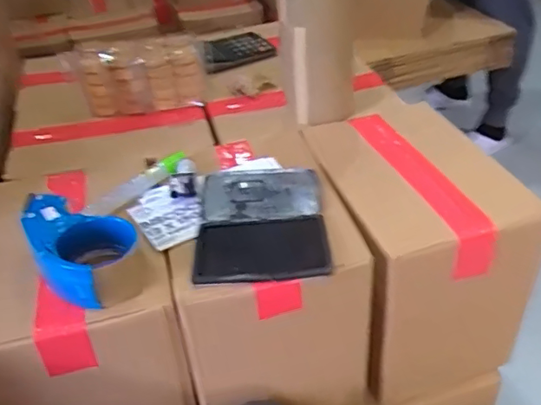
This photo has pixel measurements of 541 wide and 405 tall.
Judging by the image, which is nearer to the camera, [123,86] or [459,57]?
[123,86]

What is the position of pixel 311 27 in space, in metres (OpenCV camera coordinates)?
(0.058, -0.249, 0.795)

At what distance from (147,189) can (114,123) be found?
0.20 meters

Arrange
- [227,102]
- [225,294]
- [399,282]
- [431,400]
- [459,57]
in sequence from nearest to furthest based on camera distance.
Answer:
1. [225,294]
2. [399,282]
3. [431,400]
4. [227,102]
5. [459,57]

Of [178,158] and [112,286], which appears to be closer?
[112,286]

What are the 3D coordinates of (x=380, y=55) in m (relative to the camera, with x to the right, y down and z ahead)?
(0.276, -0.370, 1.409)

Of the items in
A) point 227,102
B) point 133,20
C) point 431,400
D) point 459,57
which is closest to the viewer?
point 431,400

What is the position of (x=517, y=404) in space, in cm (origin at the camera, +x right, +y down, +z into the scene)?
(70.3, 57.7, 159.7)

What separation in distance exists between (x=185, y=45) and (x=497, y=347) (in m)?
0.60

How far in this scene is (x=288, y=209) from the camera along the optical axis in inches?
25.04

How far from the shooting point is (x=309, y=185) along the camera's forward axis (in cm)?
67.9

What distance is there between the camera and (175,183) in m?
0.67

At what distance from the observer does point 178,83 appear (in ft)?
2.71

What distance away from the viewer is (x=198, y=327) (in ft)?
1.86

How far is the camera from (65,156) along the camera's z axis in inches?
30.45

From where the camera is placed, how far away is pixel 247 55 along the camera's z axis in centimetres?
95.6

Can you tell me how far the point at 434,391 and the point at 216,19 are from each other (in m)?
1.45

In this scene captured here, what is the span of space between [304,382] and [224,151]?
31.6 cm

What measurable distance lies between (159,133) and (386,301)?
0.40m

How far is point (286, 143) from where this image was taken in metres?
0.78

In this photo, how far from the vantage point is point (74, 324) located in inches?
20.76

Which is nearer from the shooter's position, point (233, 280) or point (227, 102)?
point (233, 280)

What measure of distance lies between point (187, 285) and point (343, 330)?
0.668 ft
